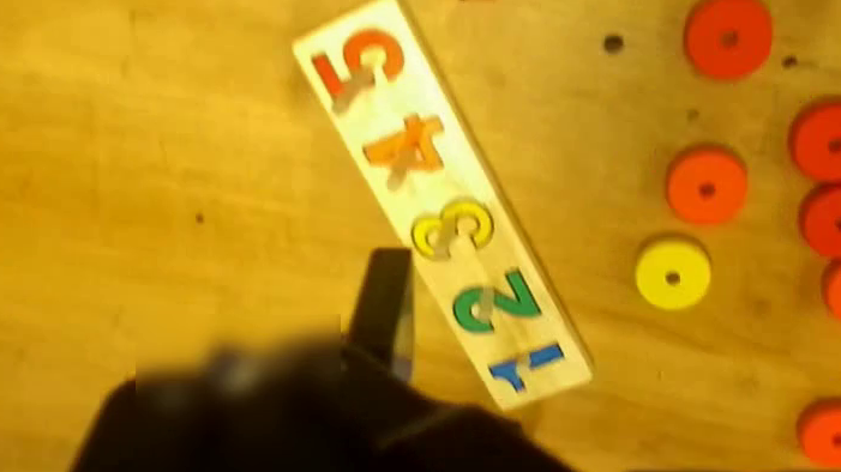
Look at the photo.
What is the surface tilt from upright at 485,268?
Approximately 89°.
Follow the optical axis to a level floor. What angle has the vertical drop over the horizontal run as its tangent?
Approximately 61°.
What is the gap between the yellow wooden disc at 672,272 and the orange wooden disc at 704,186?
Approximately 12 mm.
